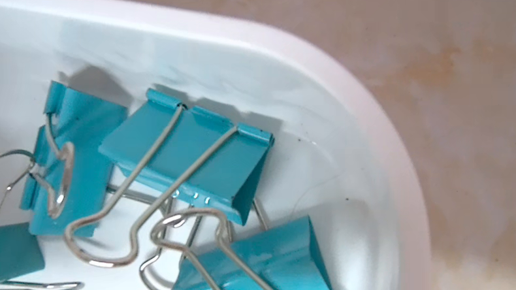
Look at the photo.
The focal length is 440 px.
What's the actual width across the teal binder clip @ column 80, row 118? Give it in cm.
3.3 cm.
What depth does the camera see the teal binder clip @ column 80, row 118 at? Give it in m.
0.177 m.
